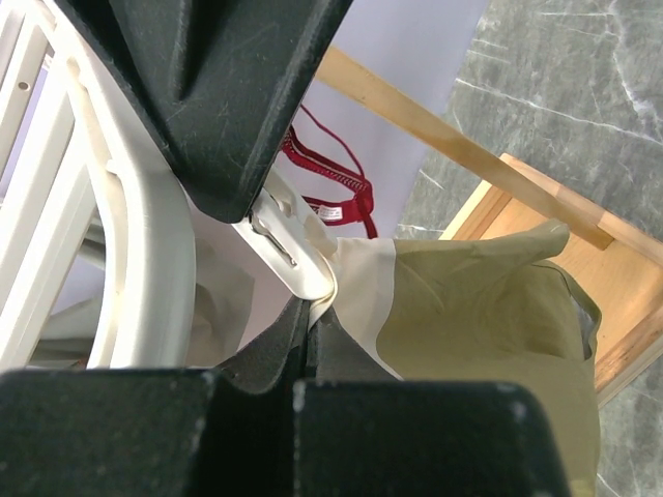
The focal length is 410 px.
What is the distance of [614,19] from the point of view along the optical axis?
0.458 meters

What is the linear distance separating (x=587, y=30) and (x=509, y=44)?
0.348 ft

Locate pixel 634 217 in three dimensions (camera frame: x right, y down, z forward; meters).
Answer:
(0.301, -0.033, 0.396)

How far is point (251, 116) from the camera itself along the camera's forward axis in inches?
3.39

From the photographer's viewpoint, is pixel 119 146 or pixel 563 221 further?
pixel 563 221

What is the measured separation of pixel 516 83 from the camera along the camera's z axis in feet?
1.770

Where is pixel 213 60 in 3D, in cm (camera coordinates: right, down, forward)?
(-2.3, -3.8, 8.1)

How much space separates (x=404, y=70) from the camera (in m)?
0.593

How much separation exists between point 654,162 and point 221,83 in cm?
46.6

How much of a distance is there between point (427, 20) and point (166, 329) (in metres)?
0.623

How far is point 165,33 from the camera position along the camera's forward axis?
7.8 cm

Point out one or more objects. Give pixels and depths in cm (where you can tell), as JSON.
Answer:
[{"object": "white clip", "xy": [295, 254], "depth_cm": 12.1}, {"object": "tan cloth", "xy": [477, 311]}, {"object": "dark red garment", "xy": [357, 184]}]

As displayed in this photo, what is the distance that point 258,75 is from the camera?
0.260ft

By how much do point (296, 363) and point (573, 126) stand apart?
1.660 ft

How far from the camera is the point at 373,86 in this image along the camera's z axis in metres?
0.208

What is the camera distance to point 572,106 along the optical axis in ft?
1.551

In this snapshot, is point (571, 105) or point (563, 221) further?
point (571, 105)

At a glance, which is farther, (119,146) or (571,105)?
(571,105)
